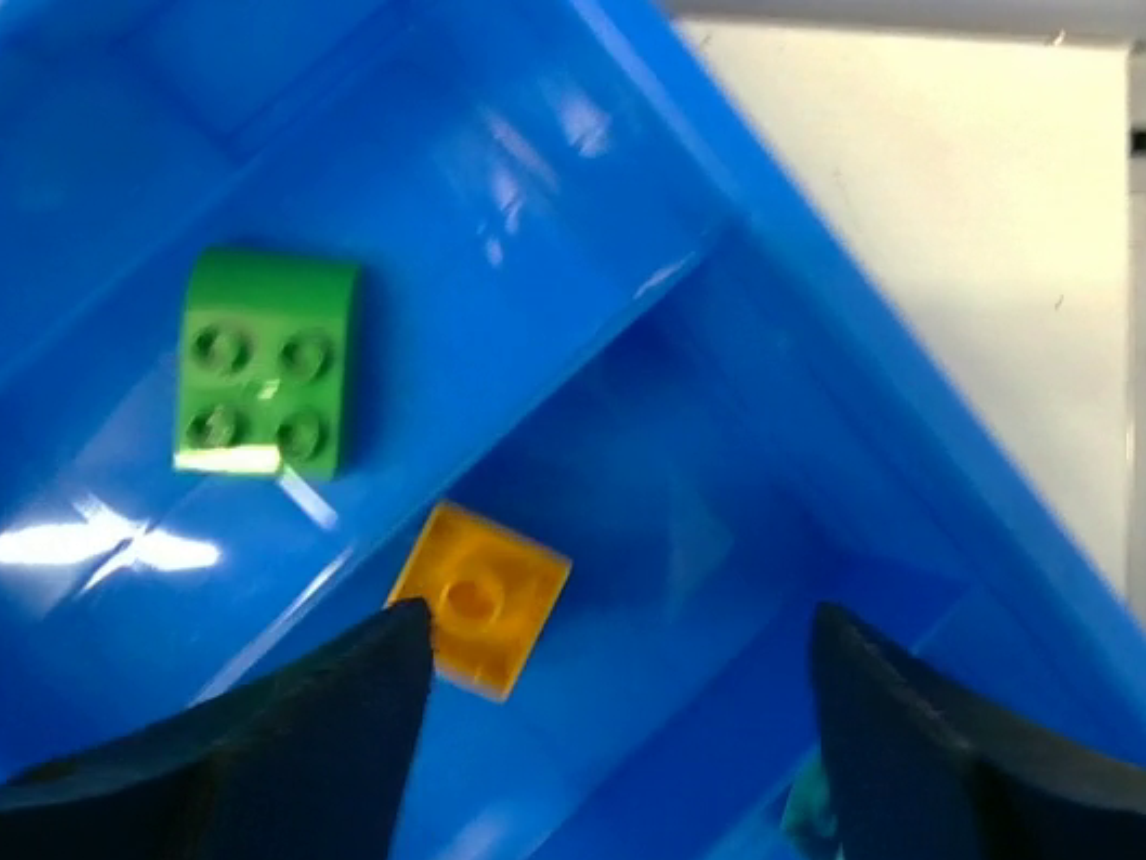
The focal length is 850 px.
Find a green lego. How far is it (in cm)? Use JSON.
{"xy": [269, 360], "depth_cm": 17.1}
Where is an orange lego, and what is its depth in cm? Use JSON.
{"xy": [479, 596], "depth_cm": 18.1}
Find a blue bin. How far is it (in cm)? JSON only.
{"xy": [653, 241], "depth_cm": 16.6}
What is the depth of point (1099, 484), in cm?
24.2
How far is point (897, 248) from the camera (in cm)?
22.3
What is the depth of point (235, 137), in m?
0.17
